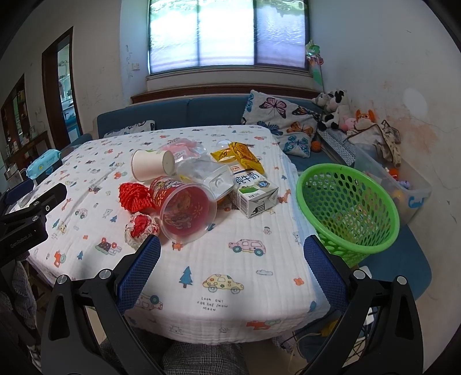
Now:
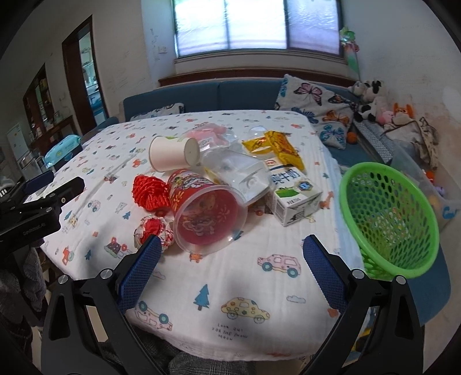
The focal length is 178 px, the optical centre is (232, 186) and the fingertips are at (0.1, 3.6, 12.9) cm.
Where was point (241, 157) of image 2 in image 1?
[210, 165]
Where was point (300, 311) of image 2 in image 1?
[269, 281]
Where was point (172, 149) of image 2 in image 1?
[152, 160]
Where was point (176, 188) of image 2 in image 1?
[159, 189]
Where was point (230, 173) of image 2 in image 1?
[201, 179]
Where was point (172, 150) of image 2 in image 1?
[152, 161]
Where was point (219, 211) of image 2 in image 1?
[193, 209]
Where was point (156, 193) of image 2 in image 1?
[141, 196]
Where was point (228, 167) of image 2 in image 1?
[199, 176]
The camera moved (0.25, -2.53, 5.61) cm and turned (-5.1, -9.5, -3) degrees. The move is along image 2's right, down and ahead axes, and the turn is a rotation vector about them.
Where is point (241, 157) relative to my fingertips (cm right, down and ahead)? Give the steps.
Match in image 1: (210, 165)
Lens distortion: too large to triangulate
Depth ≈ 24.3 cm
Right of the camera = (x − centre x) × depth ÷ focal length = (241 − 232) × 24.3 ÷ 178 = 1.2 cm
Down from the camera = (y − centre y) × depth ÷ focal length = (157 − 186) × 24.3 ÷ 178 = -4.0 cm
From the fingertips = (right, down, depth) − fingertips = (1.2, -4.0, 24.3) − (0.1, 3.6, 12.9) = (1.1, -7.6, 11.4) cm
Would closing now pinch that exact spot? no
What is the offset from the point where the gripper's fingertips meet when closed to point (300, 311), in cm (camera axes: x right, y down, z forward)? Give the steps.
Match in image 1: (269, 281)
Lens distortion: too large to triangulate
Depth ≈ 14.4 cm
Right of the camera ≈ 7.3 cm
Down from the camera ≈ 13.3 cm
From the fingertips = (right, down, depth) − fingertips = (7.3, 13.3, 14.4) − (0.1, 3.6, 12.9) = (7.2, 9.7, 1.5) cm
Would closing now pinch that exact spot? no
